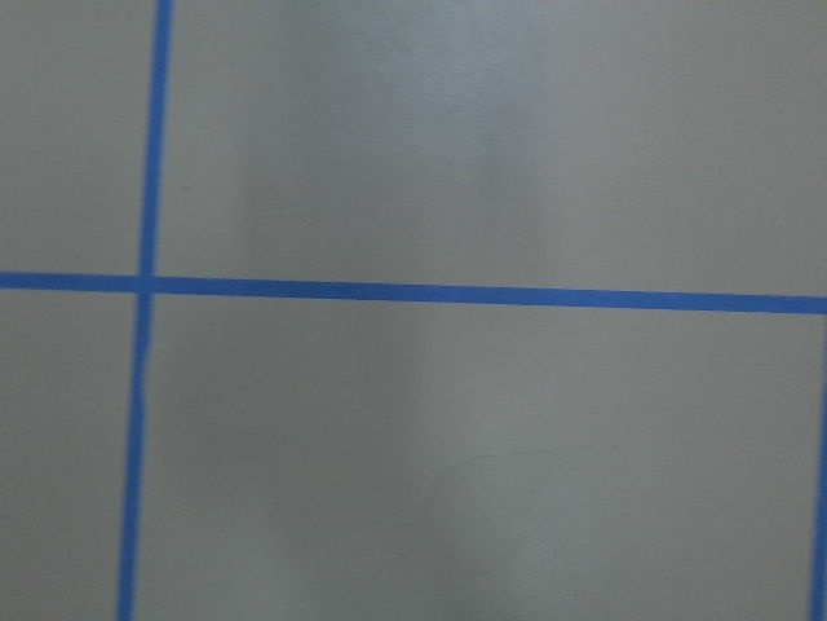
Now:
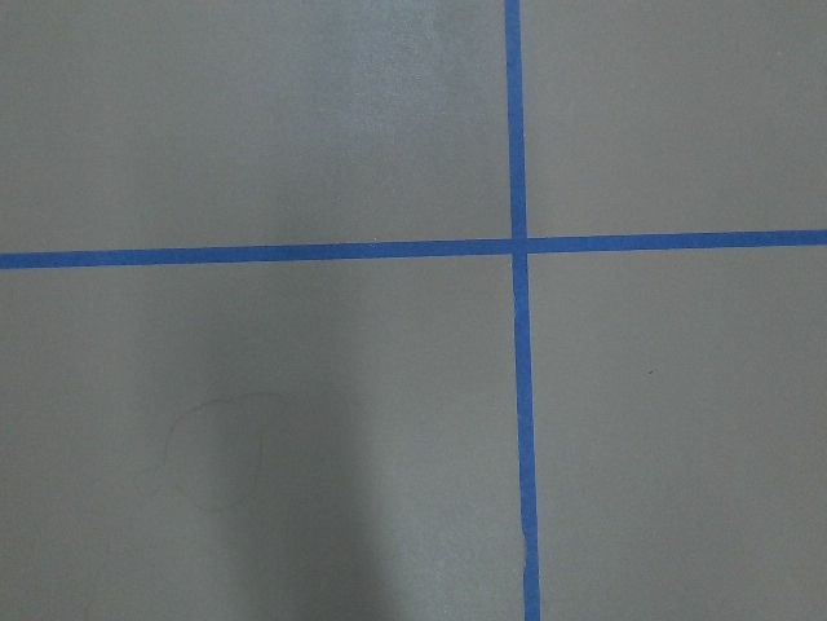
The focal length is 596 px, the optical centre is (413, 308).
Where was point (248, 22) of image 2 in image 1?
[491, 34]
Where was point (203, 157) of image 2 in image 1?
[433, 182]
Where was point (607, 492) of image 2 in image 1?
out of view
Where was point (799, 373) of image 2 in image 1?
out of view
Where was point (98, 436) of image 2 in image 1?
[306, 480]
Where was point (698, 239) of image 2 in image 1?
out of view
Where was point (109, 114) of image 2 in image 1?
[332, 129]
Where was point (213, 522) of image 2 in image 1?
[423, 579]
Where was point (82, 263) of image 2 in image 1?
[296, 292]
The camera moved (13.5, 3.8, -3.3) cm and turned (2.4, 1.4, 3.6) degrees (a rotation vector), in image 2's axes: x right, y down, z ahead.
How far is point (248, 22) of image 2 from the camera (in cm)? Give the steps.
In image 1: (491, 34)
Lens distortion: small
With the camera's turn undone = (491, 34) rotated by (-2.4, -1.4, -3.6) degrees = (459, 61)
Disparity in x = 459 - 248 = 211 px
Pixels from centre = 459 - 413 = 46 px
Depth = (focal length * move right - pixels from centre * move ahead) / disparity = (596 * 13.5 - 46 * (-3.3)) / 211 = (8046 - (-151.8)) / 211 = 8197.8 / 211 = 38.9 cm
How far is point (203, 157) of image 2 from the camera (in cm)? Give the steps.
In image 1: (433, 182)
Lens distortion: small
With the camera's turn undone = (433, 182) rotated by (-2.4, -1.4, -3.6) degrees = (411, 207)
Disparity in x = 411 - 203 = 208 px
Pixels from centre = 411 - 413 = -2 px
Depth = (focal length * move right - pixels from centre * move ahead) / disparity = (596 * 13.5 - (-2) * (-3.3)) / 208 = (8046 - 6.6) / 208 = 8039.4 / 208 = 38.7 cm
